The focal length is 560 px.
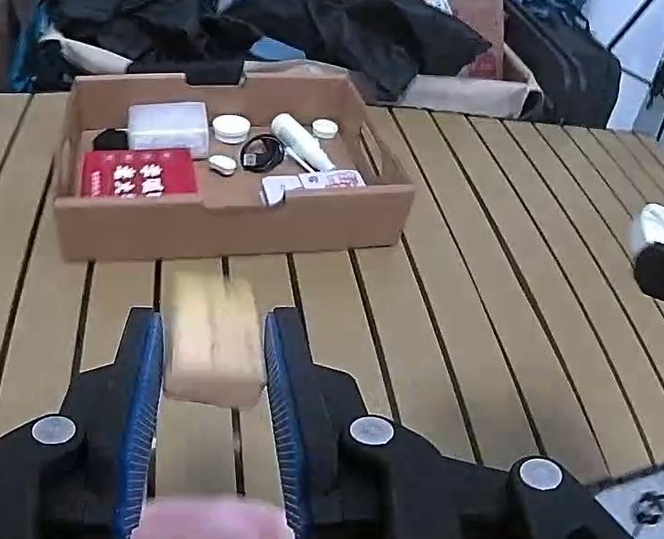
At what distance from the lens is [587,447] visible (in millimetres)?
424

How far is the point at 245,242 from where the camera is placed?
479 mm

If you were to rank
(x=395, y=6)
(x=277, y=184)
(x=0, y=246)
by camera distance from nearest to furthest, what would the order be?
(x=0, y=246) → (x=277, y=184) → (x=395, y=6)

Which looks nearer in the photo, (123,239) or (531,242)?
(123,239)

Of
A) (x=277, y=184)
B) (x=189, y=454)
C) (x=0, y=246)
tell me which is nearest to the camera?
(x=189, y=454)

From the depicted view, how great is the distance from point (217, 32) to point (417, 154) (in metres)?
0.349

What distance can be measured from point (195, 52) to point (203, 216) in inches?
14.66

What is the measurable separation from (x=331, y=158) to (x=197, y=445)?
36.0 centimetres

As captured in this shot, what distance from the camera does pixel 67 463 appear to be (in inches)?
2.74

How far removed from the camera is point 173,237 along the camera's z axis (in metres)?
0.452

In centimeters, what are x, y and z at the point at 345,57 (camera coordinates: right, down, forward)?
(2.4, -28.1, 71.9)

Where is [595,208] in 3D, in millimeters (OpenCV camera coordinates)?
(342, -64, 666)

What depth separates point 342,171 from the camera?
570mm

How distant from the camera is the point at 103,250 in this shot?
44.3cm

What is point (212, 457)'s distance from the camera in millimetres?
362

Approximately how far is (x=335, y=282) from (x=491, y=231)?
20.0 cm

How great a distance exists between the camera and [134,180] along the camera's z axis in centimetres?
48.3

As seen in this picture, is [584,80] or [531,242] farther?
[584,80]

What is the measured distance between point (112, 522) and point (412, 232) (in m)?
0.515

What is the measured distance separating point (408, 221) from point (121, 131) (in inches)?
12.15

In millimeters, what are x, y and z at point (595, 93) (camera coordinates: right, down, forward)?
(531, -313, 981)

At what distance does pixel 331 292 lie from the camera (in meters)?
0.487

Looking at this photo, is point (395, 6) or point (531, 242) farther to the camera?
point (395, 6)
